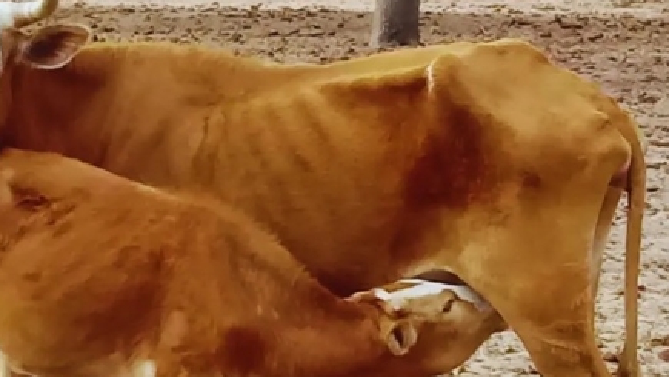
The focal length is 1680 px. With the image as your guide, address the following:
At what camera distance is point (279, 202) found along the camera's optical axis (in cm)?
471

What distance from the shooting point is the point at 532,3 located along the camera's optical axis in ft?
92.6

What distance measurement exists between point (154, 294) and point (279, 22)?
18.8 meters

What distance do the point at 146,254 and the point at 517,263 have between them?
99 cm

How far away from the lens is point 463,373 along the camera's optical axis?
7240 millimetres

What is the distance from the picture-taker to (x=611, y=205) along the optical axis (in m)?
4.81

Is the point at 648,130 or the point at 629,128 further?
the point at 648,130

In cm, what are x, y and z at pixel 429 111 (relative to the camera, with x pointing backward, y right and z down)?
(-459, 26, -21)

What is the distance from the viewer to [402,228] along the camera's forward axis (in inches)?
183

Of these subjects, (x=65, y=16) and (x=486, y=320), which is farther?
(x=65, y=16)

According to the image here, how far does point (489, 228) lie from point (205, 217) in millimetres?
768

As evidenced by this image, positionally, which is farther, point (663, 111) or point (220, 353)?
point (663, 111)

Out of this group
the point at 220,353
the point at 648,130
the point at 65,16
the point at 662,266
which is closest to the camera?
the point at 220,353

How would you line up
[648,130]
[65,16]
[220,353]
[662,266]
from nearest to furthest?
[220,353] < [662,266] < [648,130] < [65,16]

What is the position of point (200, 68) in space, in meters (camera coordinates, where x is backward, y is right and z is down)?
(-4.84, -0.39, -0.35)

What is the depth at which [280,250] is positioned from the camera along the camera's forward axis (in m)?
4.55

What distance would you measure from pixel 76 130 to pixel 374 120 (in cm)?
89

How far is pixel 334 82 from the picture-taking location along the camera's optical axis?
15.6ft

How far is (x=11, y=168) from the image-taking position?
4.65 meters

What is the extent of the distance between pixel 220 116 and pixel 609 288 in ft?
14.4

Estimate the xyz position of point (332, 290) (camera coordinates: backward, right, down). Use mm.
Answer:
(-4749, -4, 286)

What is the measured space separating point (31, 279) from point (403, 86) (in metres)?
1.14

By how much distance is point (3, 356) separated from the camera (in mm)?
4613
